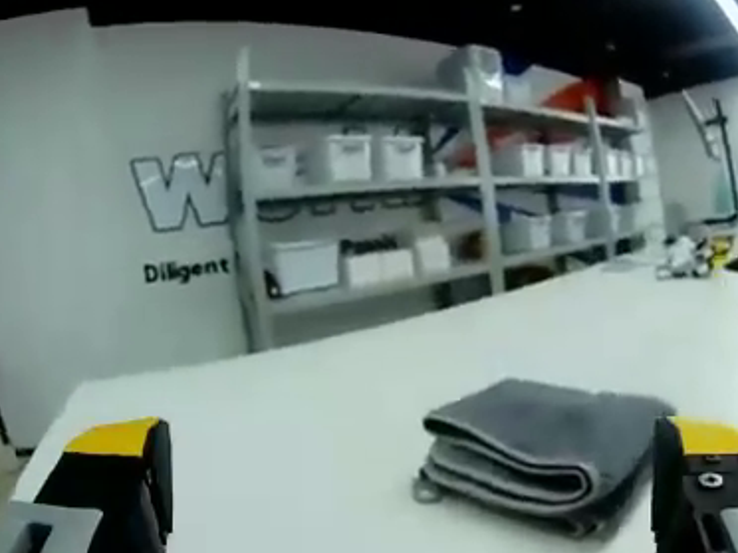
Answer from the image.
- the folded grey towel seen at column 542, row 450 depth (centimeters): 27.5
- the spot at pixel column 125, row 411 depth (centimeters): 58.4
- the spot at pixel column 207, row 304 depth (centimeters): 242.4
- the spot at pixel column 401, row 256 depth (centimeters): 265.0
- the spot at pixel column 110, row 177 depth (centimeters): 209.9
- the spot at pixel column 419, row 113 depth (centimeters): 282.8
